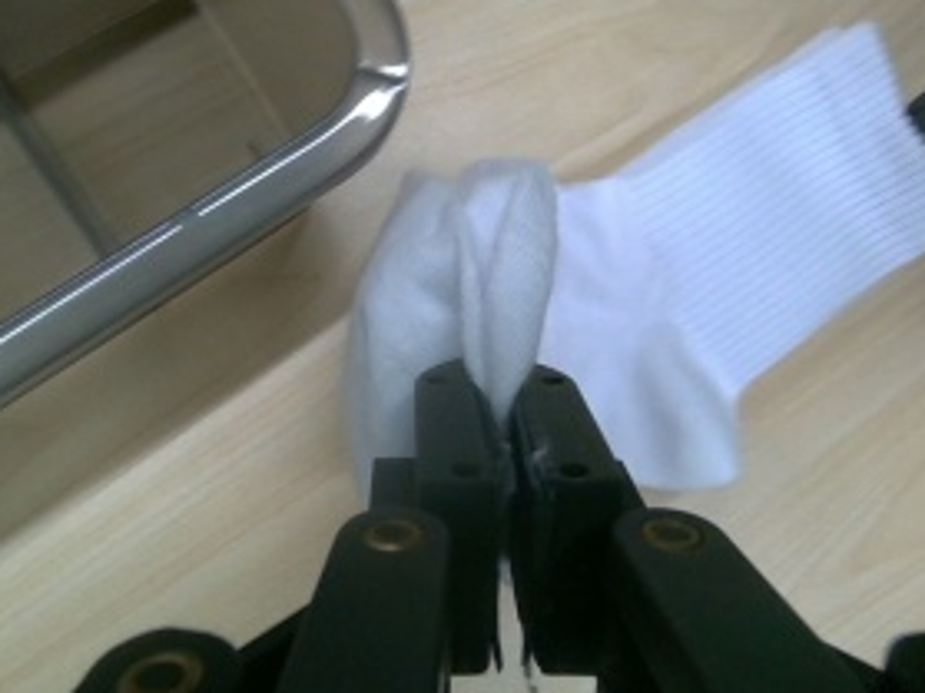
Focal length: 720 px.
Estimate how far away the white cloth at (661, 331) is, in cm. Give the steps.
Physical size ~ 9.4 cm
Edge pixels: (607, 177), (714, 483)
Size in the image = sqrt((714 - 607)**2 + (483 - 177)**2) = 324 px
Depth = focal length * physical size / size in the image = 720 * 9.4 / 324 = 20.9 cm
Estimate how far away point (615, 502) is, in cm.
7.9
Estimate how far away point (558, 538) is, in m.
0.079
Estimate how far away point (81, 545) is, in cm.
18.6
